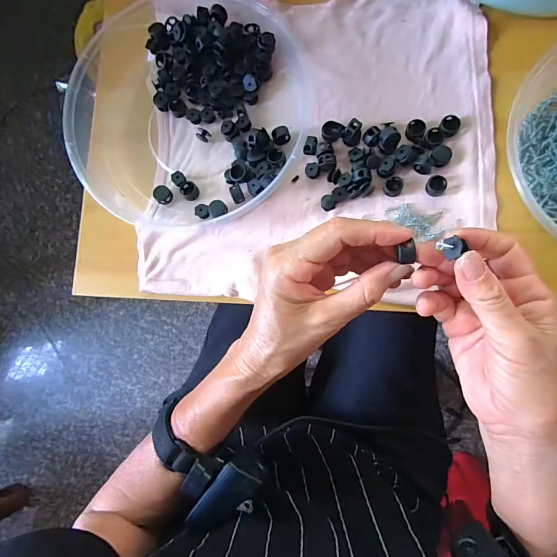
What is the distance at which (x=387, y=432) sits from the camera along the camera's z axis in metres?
0.382

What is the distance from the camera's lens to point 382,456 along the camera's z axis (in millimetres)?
371

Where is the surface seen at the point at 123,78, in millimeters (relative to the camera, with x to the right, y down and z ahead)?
(-160, -209, 373)

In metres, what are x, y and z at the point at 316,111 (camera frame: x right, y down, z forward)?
(0.039, -0.162, 0.338)

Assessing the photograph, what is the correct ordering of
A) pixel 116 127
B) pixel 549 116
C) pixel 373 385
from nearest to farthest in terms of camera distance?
pixel 549 116 → pixel 116 127 → pixel 373 385

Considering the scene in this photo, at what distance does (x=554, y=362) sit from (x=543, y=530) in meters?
0.116

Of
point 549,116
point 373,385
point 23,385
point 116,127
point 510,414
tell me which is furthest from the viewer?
point 23,385

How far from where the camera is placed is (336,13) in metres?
0.345

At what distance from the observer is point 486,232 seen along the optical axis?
20.7 cm

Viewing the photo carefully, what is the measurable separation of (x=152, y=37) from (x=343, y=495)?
47.9 centimetres

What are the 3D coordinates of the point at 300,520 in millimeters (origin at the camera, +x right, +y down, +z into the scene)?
(19, 202, 280)

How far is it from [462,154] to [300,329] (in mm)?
231

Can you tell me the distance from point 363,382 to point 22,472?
990mm

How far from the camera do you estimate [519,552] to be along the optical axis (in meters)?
0.218

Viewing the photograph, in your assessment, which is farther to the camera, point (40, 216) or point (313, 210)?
point (40, 216)

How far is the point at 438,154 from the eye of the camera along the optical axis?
30.8 centimetres

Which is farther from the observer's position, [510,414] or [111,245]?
[111,245]

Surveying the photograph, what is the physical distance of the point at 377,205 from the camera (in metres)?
0.318

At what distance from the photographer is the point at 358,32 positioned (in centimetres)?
34.0

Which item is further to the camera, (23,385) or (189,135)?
(23,385)

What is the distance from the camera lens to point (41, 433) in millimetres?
901

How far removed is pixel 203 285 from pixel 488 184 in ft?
0.908

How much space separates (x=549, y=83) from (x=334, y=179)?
0.644 ft
